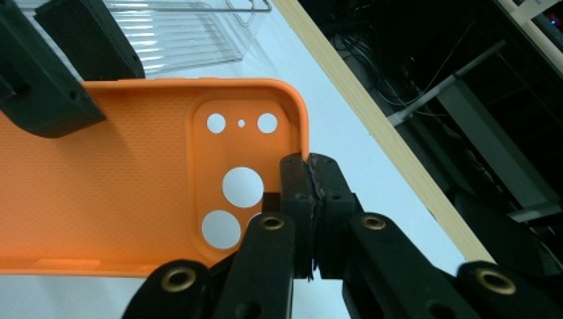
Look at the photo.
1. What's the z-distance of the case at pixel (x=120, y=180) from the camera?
It's 4.0 inches away.
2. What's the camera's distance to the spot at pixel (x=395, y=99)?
Somewhere near 69.0 inches.
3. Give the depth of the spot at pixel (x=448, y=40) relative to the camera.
Estimated at 59.6 inches.
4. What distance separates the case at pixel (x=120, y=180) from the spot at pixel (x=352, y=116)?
Approximately 13.6 inches.
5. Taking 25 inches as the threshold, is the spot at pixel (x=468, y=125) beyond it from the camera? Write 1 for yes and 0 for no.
1
